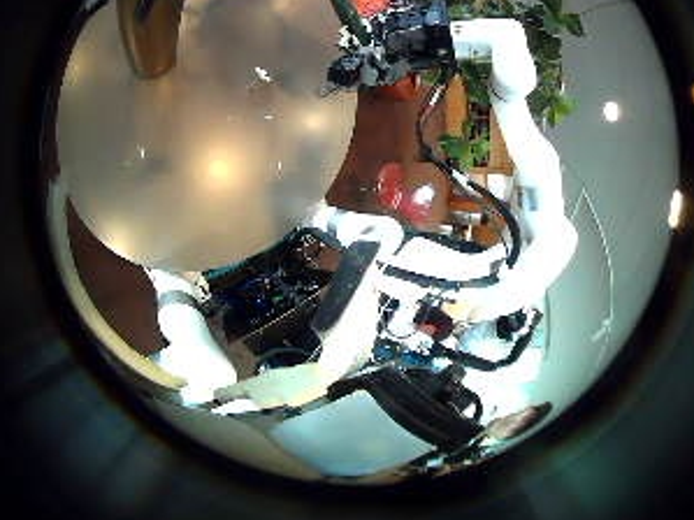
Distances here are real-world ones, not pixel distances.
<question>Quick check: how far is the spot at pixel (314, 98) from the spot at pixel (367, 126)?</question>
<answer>155.2 centimetres</answer>
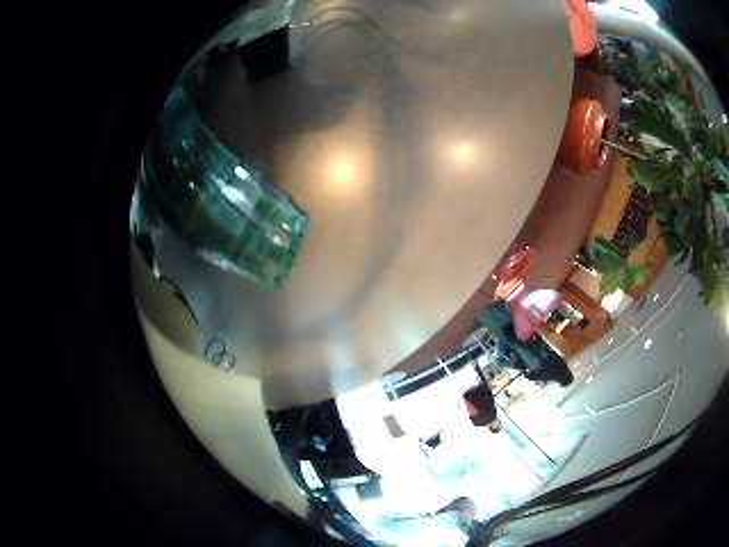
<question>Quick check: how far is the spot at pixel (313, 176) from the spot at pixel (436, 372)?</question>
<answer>347.0 centimetres</answer>
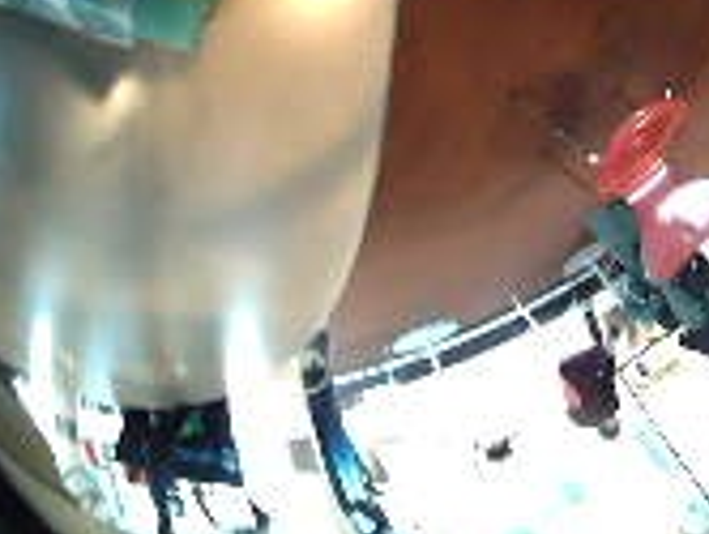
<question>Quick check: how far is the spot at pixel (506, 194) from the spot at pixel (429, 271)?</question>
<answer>67.4 centimetres</answer>
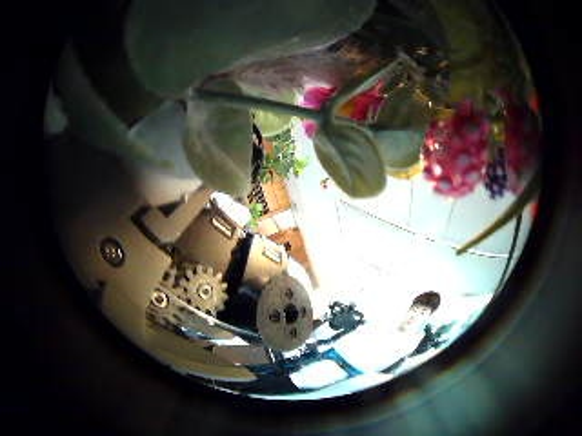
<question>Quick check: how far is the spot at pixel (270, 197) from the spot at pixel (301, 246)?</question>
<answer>271.5 centimetres</answer>
